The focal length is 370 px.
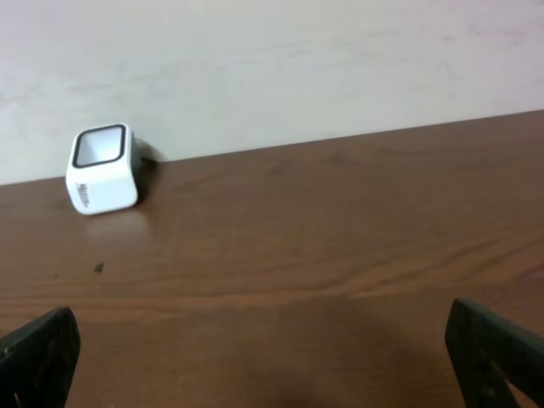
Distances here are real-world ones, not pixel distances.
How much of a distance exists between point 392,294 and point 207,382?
16.7 cm

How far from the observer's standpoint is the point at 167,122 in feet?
1.933

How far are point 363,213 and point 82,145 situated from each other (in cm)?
39.8

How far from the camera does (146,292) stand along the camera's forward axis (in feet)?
1.167

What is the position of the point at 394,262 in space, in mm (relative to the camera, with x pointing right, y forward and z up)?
(115, 350, -55)

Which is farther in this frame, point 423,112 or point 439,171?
point 423,112

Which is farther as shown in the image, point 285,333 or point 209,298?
point 209,298

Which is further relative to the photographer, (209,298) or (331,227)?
(331,227)

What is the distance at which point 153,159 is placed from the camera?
62.2cm

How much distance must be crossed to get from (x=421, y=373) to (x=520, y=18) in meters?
0.530

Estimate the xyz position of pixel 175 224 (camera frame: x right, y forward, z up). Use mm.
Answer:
(-120, 451, -26)

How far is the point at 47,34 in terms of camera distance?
51.4 centimetres

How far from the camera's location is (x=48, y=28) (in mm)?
510

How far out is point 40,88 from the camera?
1.814 feet

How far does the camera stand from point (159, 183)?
55.7 centimetres

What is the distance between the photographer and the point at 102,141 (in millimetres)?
517

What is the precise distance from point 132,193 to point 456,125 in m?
0.507

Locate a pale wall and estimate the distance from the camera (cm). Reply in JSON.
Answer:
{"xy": [270, 68], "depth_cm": 55.3}
